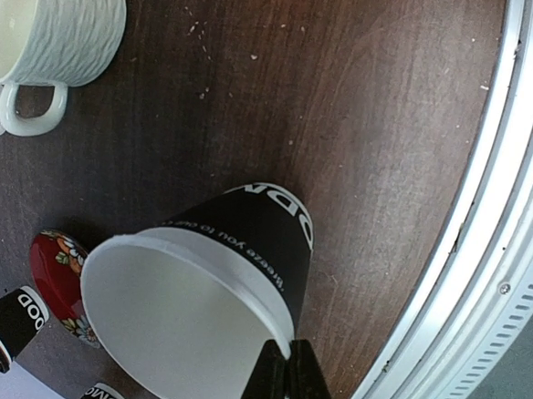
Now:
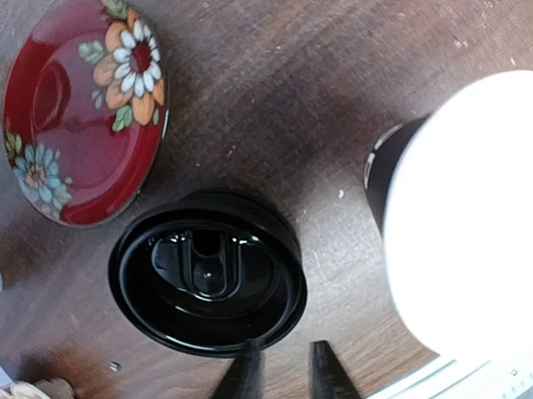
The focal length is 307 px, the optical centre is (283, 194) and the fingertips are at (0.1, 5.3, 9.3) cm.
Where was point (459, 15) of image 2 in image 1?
[188, 72]
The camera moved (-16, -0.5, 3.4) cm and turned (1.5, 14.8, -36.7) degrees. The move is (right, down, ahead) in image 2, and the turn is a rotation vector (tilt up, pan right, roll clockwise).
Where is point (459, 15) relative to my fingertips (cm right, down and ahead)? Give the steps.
In image 1: (188, 72)
Lens distortion: too large to triangulate
Depth by eye ≈ 15.0 cm
Right of the camera ≈ 11.1 cm
Down from the camera ≈ -11.4 cm
From the fingertips = (right, down, depth) - fingertips = (11.1, -11.4, 15.0) - (0.1, 5.3, 9.3) = (11.0, -16.7, 5.7) cm
Between the fingers? no
